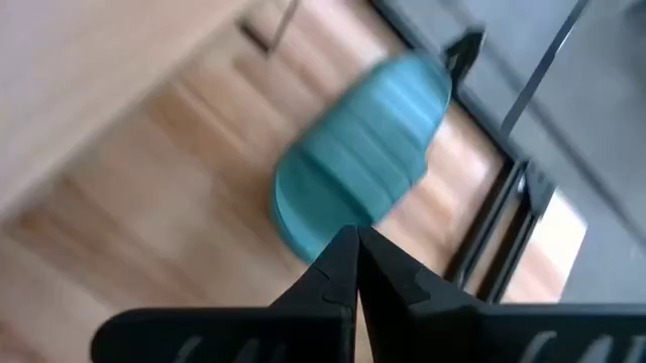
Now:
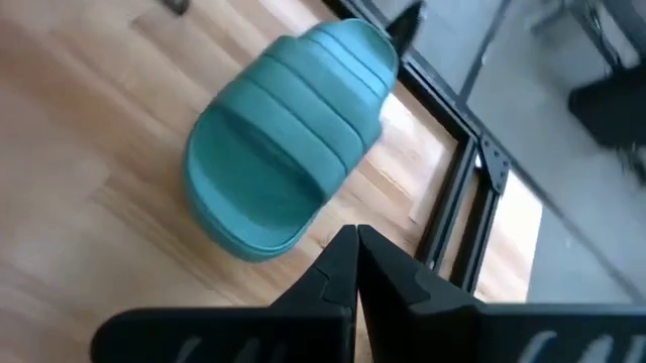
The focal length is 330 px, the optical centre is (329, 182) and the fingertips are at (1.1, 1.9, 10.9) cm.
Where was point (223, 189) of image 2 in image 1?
[299, 211]
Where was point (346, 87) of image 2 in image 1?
[401, 133]
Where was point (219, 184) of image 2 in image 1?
[296, 206]
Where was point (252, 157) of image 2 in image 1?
[322, 189]
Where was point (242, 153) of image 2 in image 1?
[315, 185]
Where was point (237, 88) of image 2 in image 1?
[316, 134]
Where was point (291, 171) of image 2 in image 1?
[350, 202]
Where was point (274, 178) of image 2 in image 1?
[337, 206]
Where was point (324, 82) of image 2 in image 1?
[385, 130]
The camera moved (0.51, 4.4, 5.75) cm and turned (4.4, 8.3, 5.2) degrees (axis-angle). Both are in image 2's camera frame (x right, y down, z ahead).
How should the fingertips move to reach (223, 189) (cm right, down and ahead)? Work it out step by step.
Same point in image 1: (299, 211)
Lens distortion: small
With the camera's turn undone = (299, 211) rotated by (-4.4, -8.3, -5.2) degrees = (253, 243)
Parallax in y = 243 − 189 = 54 px
Pixels from centre = 243 − 182 = 61 px
Depth = (focal length × move down − pixels from centre × move ahead) / parallax = (330 × 4.4 − 61 × 5.75) / 54 = (1452 − 350.75) / 54 = 1101.25 / 54 = 20.4 cm
Right of the camera = (x − centre x) × depth / focal length = (223 − 329) × 20.4 / 330 = -6.6 cm
Down from the camera = (y − centre y) × depth / focal length = (189 − 182) × 20.4 / 330 = 0.4 cm
Offset = (right, down, depth) − fingertips = (-6.6, 0.4, 20.4) − (1.1, 1.9, 10.9) = (-7.7, -1.5, 9.5) cm
If I closed now, would that point be between the fingertips? no
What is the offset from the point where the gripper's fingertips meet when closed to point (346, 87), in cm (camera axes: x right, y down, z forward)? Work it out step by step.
Same point in image 1: (401, 133)
Lens distortion: small
With the camera's turn undone = (401, 133) rotated by (-4.4, -8.3, -5.2) degrees = (348, 155)
Parallax in y = 155 − 87 = 68 px
Pixels from centre = 155 − 182 = -27 px
Depth = (focal length × move down − pixels from centre × move ahead) / parallax = (330 × 4.4 − (-27) × 5.75) / 68 = (1452 − (-155.25)) / 68 = 1607.25 / 68 = 23.6 cm
Right of the camera = (x − centre x) × depth / focal length = (346 − 329) × 23.6 / 330 = 1.2 cm
Down from the camera = (y − centre y) × depth / focal length = (87 − 182) × 23.6 / 330 = -6.8 cm
Offset = (right, down, depth) − fingertips = (1.2, -6.8, 23.6) − (1.1, 1.9, 10.9) = (0.1, -8.7, 12.7) cm
If I closed now, would that point be between the fingertips? no
